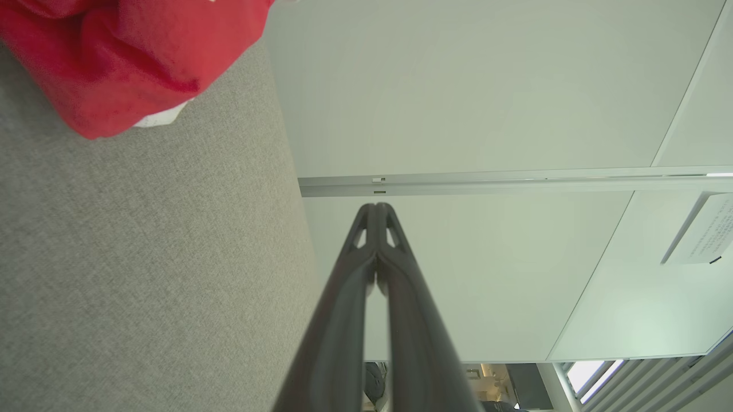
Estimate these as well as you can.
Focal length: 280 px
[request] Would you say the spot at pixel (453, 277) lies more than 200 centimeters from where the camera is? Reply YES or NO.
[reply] NO.
